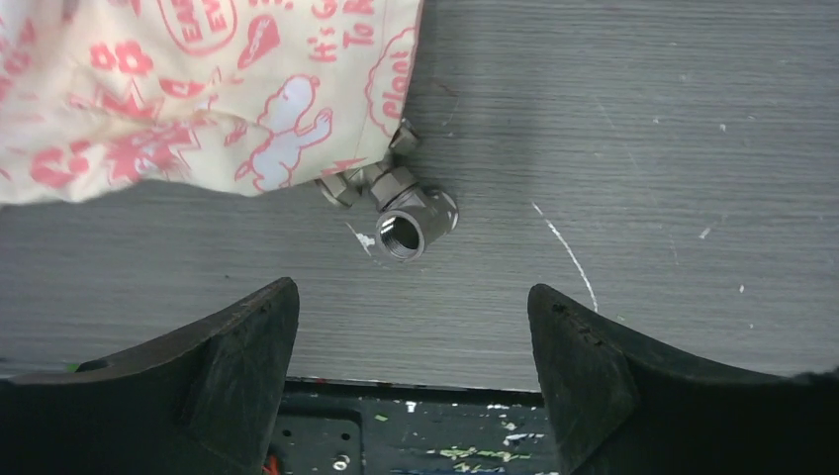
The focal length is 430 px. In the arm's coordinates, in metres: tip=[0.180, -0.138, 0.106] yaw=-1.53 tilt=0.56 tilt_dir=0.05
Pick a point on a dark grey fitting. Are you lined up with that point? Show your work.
Dark grey fitting: at (418, 208)
Spot straight below the gripper: (414, 242)
Offset right in the picture: about 0.002 m
Offset up in the picture: about 0.014 m
Picture right, in the arm's axes = (cos(yaw), sin(yaw)) = (cos(-1.53), sin(-1.53)) = (0.041, -0.999)
Picture up, in the arm's axes = (-sin(yaw), cos(yaw)) = (0.999, 0.041)
Move = offset right * picture right + offset up * picture up = 0.002 * (0.041, -0.999) + 0.014 * (0.999, 0.041) = (0.014, -0.001) m
Target = tip + move = (0.180, -0.138) + (0.014, -0.001) = (0.194, -0.139) m
Distance to move = sqrt(0.014^2 + (-0.001)^2) = 0.014 m
Lined up (within 0.02 m)? 0.014 < 0.02, so yes
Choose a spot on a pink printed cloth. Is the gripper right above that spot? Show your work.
Pink printed cloth: at (232, 96)
Spot straight below the gripper: (414, 242)
Offset right in the picture: about -0.085 m
Offset up in the picture: about 0.066 m
Picture right, in the arm's axes = (cos(yaw), sin(yaw)) = (cos(-1.53), sin(-1.53)) = (0.041, -0.999)
Picture up, in the arm's axes = (-sin(yaw), cos(yaw)) = (0.999, 0.041)
Move = offset right * picture right + offset up * picture up = -0.085 * (0.041, -0.999) + 0.066 * (0.999, 0.041) = (0.062, 0.088) m
Target = tip + move = (0.180, -0.138) + (0.062, 0.088) = (0.242, -0.050) m
Distance to move = sqrt(0.062^2 + 0.088^2) = 0.108 m
Lined up (within 0.02 m)? 0.108 >= 0.02, so no
